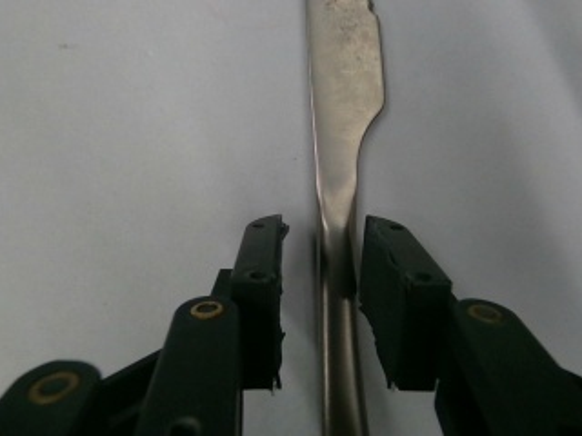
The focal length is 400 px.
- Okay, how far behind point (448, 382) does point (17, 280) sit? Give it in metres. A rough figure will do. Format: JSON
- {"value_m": 0.04}
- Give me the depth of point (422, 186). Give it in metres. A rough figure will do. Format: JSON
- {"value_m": 0.11}
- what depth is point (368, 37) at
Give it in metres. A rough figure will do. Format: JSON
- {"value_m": 0.11}
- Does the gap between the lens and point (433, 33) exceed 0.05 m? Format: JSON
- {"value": true}
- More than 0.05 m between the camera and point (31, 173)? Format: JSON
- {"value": true}
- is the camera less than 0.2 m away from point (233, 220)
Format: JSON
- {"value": true}
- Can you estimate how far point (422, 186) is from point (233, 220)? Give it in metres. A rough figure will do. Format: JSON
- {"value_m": 0.05}
